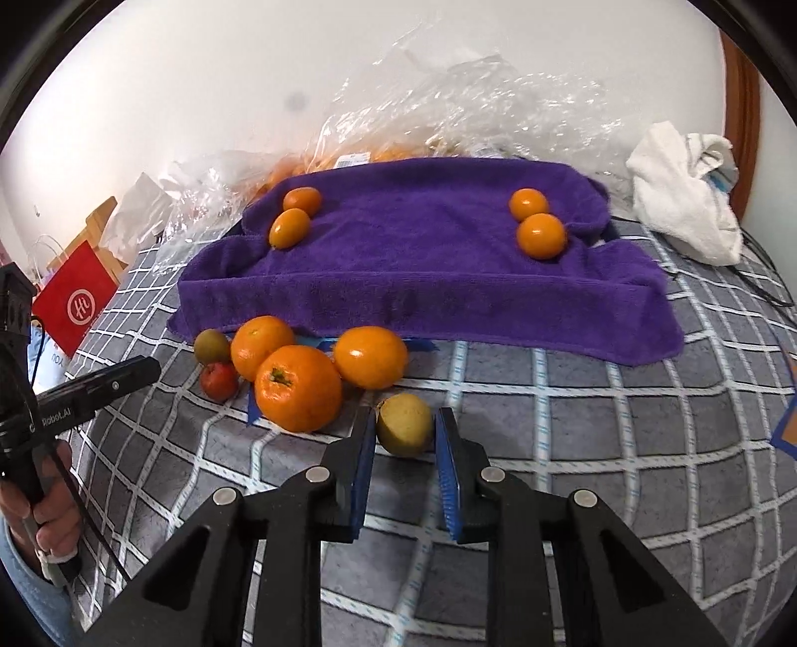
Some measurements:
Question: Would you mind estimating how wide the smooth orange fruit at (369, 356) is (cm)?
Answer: That'd be about 3.6 centimetres.

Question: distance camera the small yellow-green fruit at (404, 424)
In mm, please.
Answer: The small yellow-green fruit at (404, 424) sits about 106 millimetres away.

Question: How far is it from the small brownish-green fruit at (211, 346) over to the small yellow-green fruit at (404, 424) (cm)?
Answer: Estimated: 14.1 centimetres.

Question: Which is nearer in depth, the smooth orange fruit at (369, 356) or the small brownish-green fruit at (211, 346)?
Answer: The smooth orange fruit is closer to the camera.

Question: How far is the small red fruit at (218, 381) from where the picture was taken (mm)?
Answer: About 151 millimetres.

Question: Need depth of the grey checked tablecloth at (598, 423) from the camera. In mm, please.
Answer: Looks like 117 millimetres.

